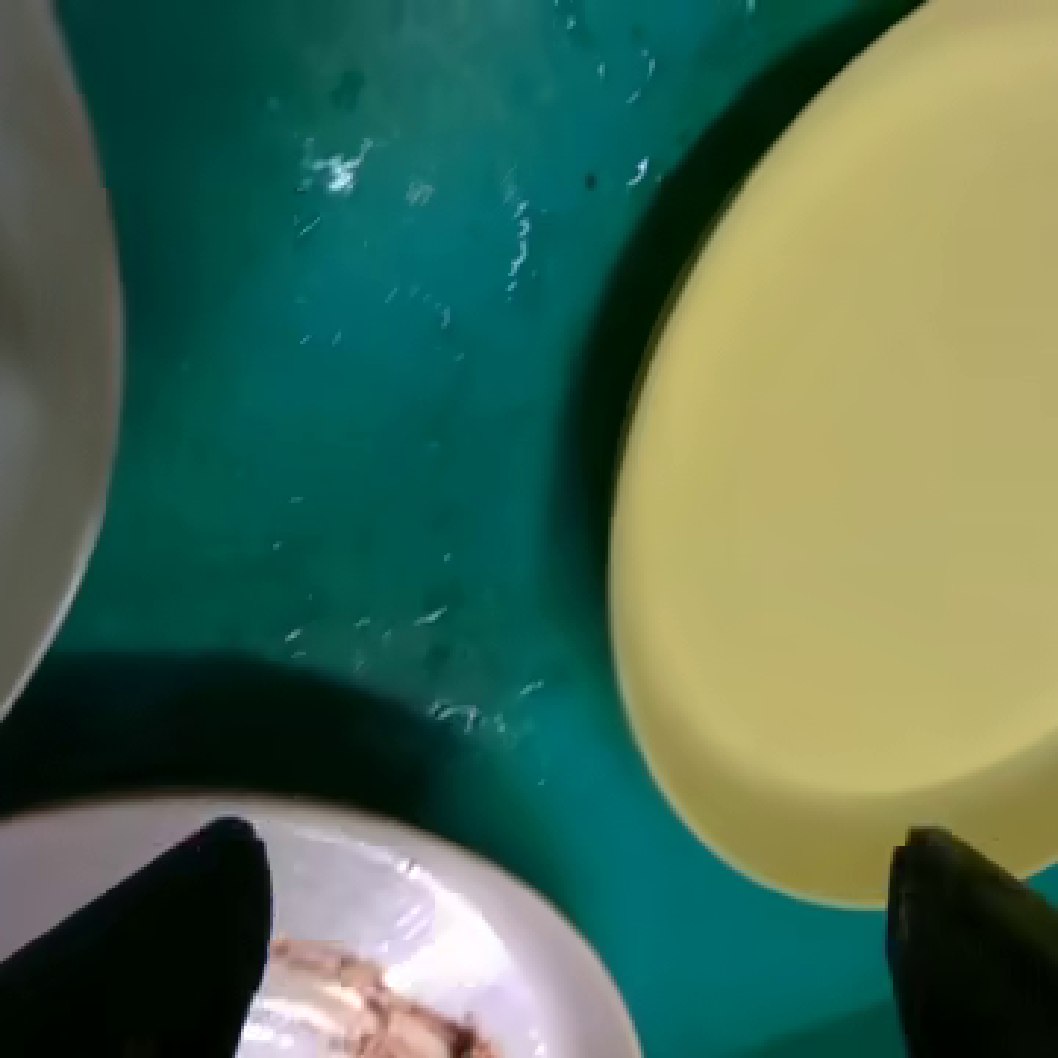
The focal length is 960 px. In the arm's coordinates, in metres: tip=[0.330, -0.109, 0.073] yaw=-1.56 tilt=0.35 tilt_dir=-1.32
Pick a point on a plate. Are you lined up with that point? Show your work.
Plate: pixel (1024, 407)
Spot straight below the gripper: (425, 574)
Offset right in the picture ≈ 0.123 m
Offset up in the picture ≈ 0.021 m
Picture right, in the arm's axes = (cos(yaw), sin(yaw)) = (cos(-1.56), sin(-1.56)) = (0.011, -1.000)
Picture up, in the arm's axes = (-sin(yaw), cos(yaw)) = (1.000, 0.011)
Move = offset right × picture right + offset up × picture up = 0.123 × (0.011, -1.000) + 0.021 × (1.000, 0.011) = (0.022, -0.123) m
Target = tip + move = (0.330, -0.109) + (0.022, -0.123) = (0.352, -0.232) m
Length of the move = √(0.022² + (-0.123)²) = 0.125 m
Lined up (within 0.02 m)? 0.125 ≥ 0.02, so no
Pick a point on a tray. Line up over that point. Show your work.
Tray: pixel (421, 177)
Spot straight below the gripper: (425, 574)
Offset right in the picture ≈ 0.002 m
Offset up in the picture ≈ 0.064 m
Picture right, in the arm's axes = (cos(yaw), sin(yaw)) = (cos(-1.56), sin(-1.56)) = (0.011, -1.000)
Picture up, in the arm's axes = (-sin(yaw), cos(yaw)) = (1.000, 0.011)
Move = offset right × picture right + offset up × picture up = 0.002 × (0.011, -1.000) + 0.064 × (1.000, 0.011) = (0.064, -0.001) m
Target = tip + move = (0.330, -0.109) + (0.064, -0.001) = (0.394, -0.110) m
Length of the move = √(0.064² + (-0.001)²) = 0.064 m
Lined up to begin with (within 0.02 m)? 0.064 ≥ 0.02, so no
